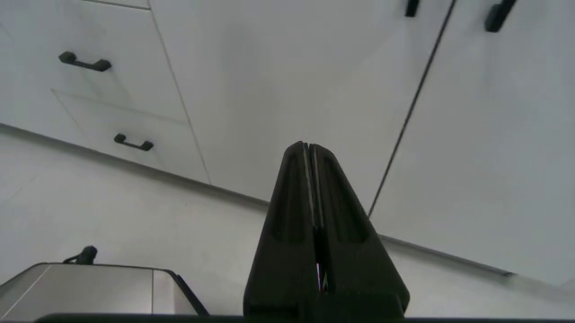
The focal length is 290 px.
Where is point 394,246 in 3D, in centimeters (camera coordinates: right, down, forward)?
(29.2, 23.0, 79.6)

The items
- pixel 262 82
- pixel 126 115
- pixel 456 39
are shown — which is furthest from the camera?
pixel 126 115

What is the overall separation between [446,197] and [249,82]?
17.10 inches

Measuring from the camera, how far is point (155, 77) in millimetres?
547

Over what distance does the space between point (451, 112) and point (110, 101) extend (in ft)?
2.21

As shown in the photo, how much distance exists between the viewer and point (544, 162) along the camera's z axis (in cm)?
45.1

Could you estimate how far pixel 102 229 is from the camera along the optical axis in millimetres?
806

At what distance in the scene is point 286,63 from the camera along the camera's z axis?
0.45m

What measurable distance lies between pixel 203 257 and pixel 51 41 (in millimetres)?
574

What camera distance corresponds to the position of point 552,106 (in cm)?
38.5

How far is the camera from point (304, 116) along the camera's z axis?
517 mm

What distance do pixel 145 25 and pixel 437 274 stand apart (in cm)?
85.0

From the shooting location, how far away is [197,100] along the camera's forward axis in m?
0.56

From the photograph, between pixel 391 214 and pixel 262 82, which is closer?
pixel 262 82

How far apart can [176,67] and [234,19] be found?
0.16 m

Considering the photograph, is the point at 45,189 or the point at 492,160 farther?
the point at 45,189

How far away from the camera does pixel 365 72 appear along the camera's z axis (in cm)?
42.3

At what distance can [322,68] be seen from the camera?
43.8 cm

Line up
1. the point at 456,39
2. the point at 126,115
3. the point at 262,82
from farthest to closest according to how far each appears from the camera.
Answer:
the point at 126,115
the point at 262,82
the point at 456,39

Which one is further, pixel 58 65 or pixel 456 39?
pixel 58 65

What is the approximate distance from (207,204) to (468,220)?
66.3cm

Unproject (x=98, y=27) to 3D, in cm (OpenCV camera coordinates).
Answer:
(-32.4, -23.1, 49.9)

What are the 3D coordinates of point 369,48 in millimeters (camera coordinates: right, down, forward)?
(111, -153, 396)
